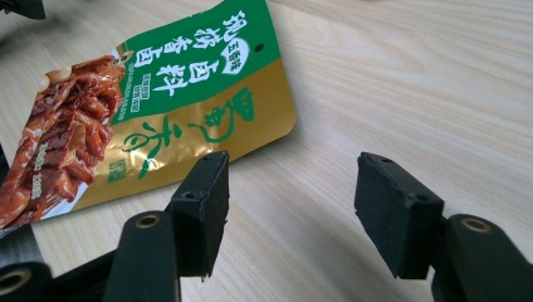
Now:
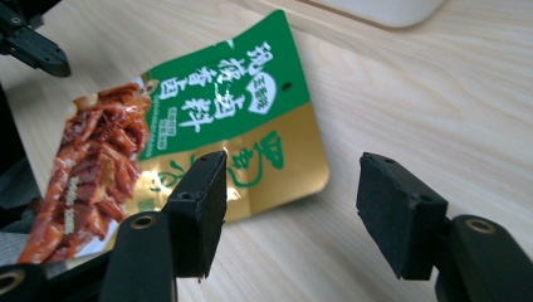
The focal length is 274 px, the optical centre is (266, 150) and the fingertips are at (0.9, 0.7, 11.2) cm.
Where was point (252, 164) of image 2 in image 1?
[223, 120]
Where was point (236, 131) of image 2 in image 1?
[210, 93]
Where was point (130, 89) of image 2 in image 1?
[105, 61]
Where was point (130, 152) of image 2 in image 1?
[102, 117]
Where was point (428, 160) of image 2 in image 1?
[393, 109]
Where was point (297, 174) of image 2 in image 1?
[265, 123]
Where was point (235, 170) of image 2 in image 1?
[208, 128]
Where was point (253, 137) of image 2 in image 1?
[225, 96]
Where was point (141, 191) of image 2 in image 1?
[112, 153]
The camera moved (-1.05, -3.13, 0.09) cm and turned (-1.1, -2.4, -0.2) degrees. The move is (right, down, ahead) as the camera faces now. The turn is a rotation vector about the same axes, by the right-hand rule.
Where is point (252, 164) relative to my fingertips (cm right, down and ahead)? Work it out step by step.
Same point in image 1: (223, 120)
Lens distortion: small
Without the rotation = (223, 120) rotated by (1.1, 2.4, 0.2) degrees = (235, 115)
Disparity in y = 115 - 164 = -49 px
Pixels from centre = 115 - 150 = -35 px
Depth = (focal length * move down - pixels from centre * move ahead) / disparity = (274 * (-3.13) - (-35) * 0.09) / (-49) = (-857.62 - (-3.15)) / (-49) = -854.47 / (-49) = 17.4 cm
Right of the camera = (x - centre x) * depth / focal length = (252 - 266) * 17.4 / 274 = -0.9 cm
Down from the camera = (y - centre y) * depth / focal length = (164 - 150) * 17.4 / 274 = 0.9 cm
Offset = (right, down, depth) - fingertips = (-0.9, 0.9, 17.4) - (0.9, 0.7, 11.2) = (-1.8, 0.2, 6.2) cm
Between the fingers? no
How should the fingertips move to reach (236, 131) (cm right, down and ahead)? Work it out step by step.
Same point in image 1: (210, 93)
Lens distortion: small
Without the rotation = (210, 93) rotated by (1.1, 2.4, 0.2) degrees = (222, 88)
Disparity in y = 88 - 131 = -43 px
Pixels from centre = 88 - 150 = -62 px
Depth = (focal length * move down - pixels from centre * move ahead) / disparity = (274 * (-3.13) - (-62) * 0.09) / (-43) = (-857.62 - (-5.58)) / (-43) = -852.04 / (-43) = 19.8 cm
Right of the camera = (x - centre x) * depth / focal length = (236 - 266) * 19.8 / 274 = -2.2 cm
Down from the camera = (y - centre y) * depth / focal length = (131 - 150) * 19.8 / 274 = -1.4 cm
Offset = (right, down, depth) - fingertips = (-2.2, -1.4, 19.8) - (0.9, 0.7, 11.2) = (-3.1, -2.1, 8.6) cm
Between the fingers? no
